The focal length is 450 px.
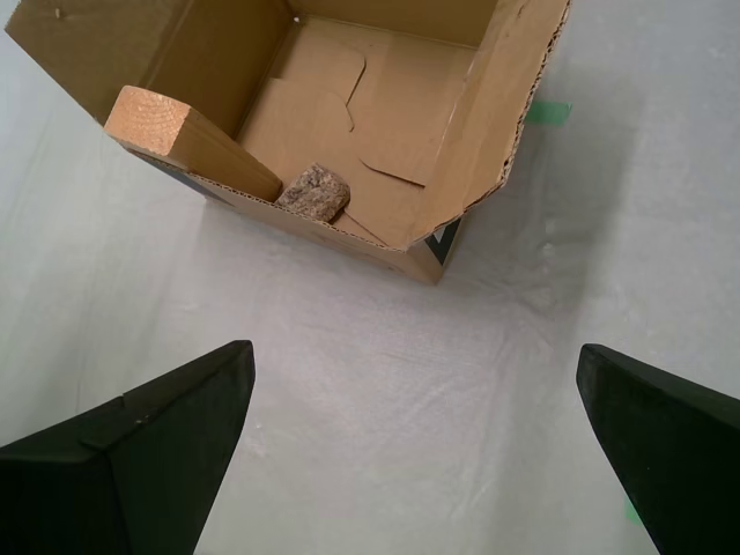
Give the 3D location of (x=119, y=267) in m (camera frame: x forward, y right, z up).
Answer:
(0.428, -0.248, 0.013)

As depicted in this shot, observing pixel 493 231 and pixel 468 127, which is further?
pixel 493 231

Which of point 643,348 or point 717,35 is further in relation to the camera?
point 717,35

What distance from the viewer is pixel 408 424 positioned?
1.063 feet

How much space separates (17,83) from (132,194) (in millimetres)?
250

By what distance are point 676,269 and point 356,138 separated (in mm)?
262

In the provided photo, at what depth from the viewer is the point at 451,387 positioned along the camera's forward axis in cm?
32.2

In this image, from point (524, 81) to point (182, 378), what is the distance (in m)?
0.174

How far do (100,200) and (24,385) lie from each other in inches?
7.57

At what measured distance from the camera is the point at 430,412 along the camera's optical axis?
32.2 cm

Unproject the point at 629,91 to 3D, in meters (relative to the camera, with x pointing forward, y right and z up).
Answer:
(0.337, 0.190, 0.143)

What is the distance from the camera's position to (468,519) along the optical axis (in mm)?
300

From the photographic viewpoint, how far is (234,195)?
30.3 cm

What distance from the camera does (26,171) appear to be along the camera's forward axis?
0.492 meters

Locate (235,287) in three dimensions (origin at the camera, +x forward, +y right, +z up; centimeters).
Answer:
(38.9, -12.4, -0.6)

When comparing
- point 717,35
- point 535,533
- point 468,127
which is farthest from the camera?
point 717,35

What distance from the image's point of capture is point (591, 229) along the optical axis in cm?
32.1

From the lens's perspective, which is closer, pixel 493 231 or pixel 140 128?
pixel 140 128

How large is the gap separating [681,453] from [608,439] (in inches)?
0.78

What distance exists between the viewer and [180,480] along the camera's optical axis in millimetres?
75

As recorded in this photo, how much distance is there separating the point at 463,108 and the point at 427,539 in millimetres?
276

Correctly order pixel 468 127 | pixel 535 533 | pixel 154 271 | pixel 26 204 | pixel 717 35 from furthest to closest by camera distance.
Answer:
pixel 26 204 → pixel 154 271 → pixel 717 35 → pixel 535 533 → pixel 468 127

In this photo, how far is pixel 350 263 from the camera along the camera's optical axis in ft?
1.195
